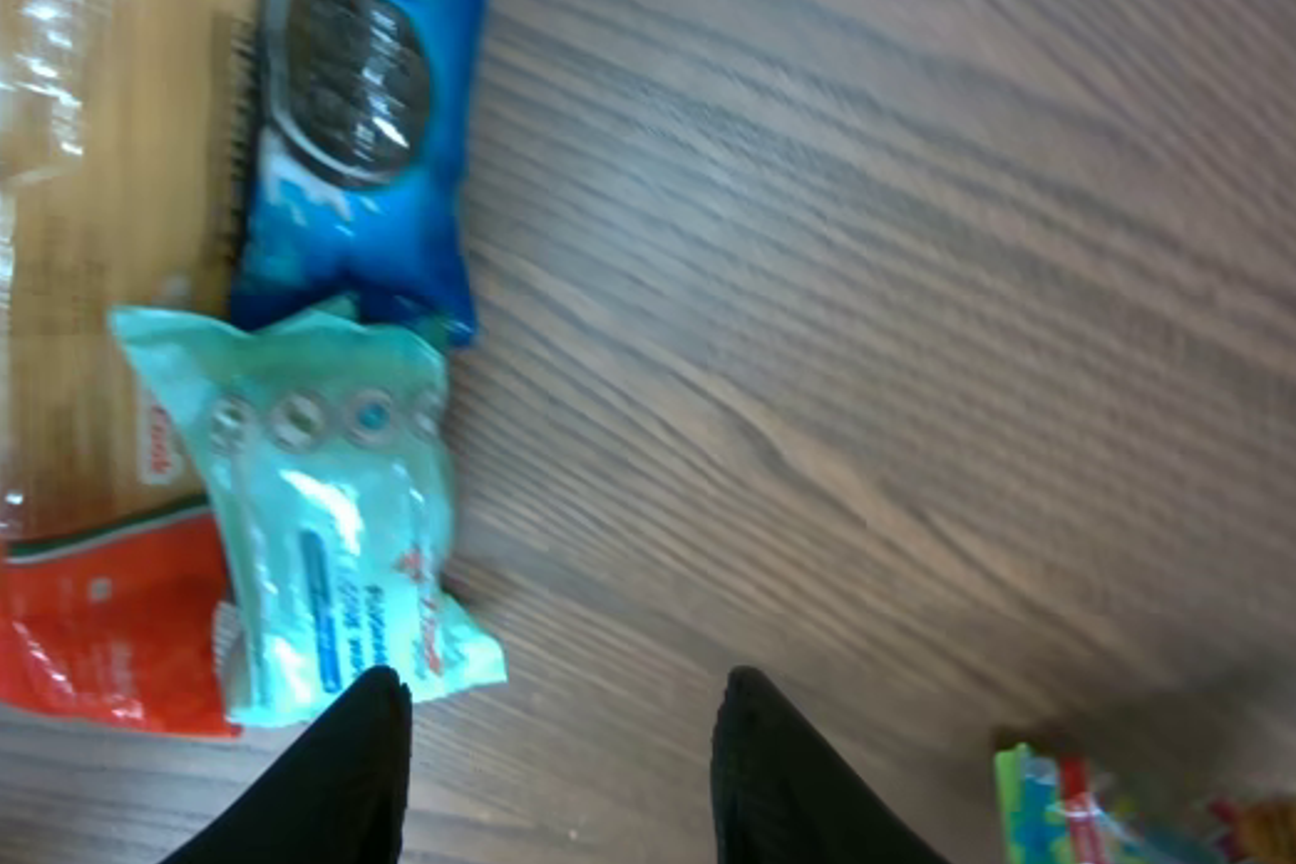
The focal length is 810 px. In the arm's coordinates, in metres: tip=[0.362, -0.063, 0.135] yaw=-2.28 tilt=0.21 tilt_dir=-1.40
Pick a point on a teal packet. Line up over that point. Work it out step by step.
Teal packet: at (304, 400)
Where the gripper would land: (482, 397)
Gap right in the image ~ -0.041 m
Gap up in the image ~ 0.012 m
Image right, in the arm's axes = (cos(yaw), sin(yaw)) = (cos(-2.28), sin(-2.28)) = (-0.651, -0.759)
Image up, in the arm's axes = (-sin(yaw), cos(yaw)) = (0.759, -0.651)
Move = gap right * image right + gap up * image up = -0.041 * (-0.651, -0.759) + 0.012 * (0.759, -0.651) = (0.036, 0.023) m
New position = tip + move = (0.362, -0.063) + (0.036, 0.023) = (0.398, -0.040) m
Length of the move = sqrt(0.036**2 + 0.023**2) = 0.043 m
Already lined up (within 0.02 m)? 0.043 >= 0.02, so no
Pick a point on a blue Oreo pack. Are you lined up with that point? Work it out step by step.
Blue Oreo pack: at (368, 38)
Where the gripper would land: (482, 397)
Gap right in the image ~ -0.024 m
Gap up in the image ~ 0.088 m
Image right, in the arm's axes = (cos(yaw), sin(yaw)) = (cos(-2.28), sin(-2.28)) = (-0.651, -0.759)
Image up, in the arm's axes = (-sin(yaw), cos(yaw)) = (0.759, -0.651)
Move = gap right * image right + gap up * image up = -0.024 * (-0.651, -0.759) + 0.088 * (0.759, -0.651) = (0.082, -0.039) m
New position = tip + move = (0.362, -0.063) + (0.082, -0.039) = (0.444, -0.102) m
Length of the move = sqrt(0.082**2 + (-0.039)**2) = 0.091 m
Lined up (within 0.02 m)? 0.091 >= 0.02, so no
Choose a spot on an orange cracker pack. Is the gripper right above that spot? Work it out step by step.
Orange cracker pack: at (60, 105)
Where the gripper would land: (482, 397)
Gap right in the image ~ -0.082 m
Gap up in the image ~ 0.073 m
Image right, in the arm's axes = (cos(yaw), sin(yaw)) = (cos(-2.28), sin(-2.28)) = (-0.651, -0.759)
Image up, in the arm's axes = (-sin(yaw), cos(yaw)) = (0.759, -0.651)
Move = gap right * image right + gap up * image up = -0.082 * (-0.651, -0.759) + 0.073 * (0.759, -0.651) = (0.109, 0.015) m
New position = tip + move = (0.362, -0.063) + (0.109, 0.015) = (0.471, -0.048) m
Length of the move = sqrt(0.109**2 + 0.015**2) = 0.110 m
Lined up (within 0.02 m)? 0.110 >= 0.02, so no
